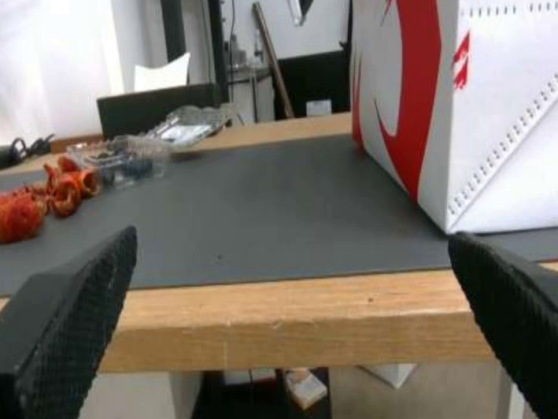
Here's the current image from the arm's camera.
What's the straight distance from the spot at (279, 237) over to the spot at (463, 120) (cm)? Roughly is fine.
13 centimeters
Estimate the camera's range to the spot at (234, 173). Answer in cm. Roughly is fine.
46 centimeters
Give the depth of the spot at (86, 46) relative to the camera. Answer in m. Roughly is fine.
0.82 meters
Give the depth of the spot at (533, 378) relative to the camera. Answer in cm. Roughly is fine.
9 centimeters
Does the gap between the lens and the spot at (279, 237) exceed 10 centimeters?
Yes
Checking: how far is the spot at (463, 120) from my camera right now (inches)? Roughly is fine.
9 inches
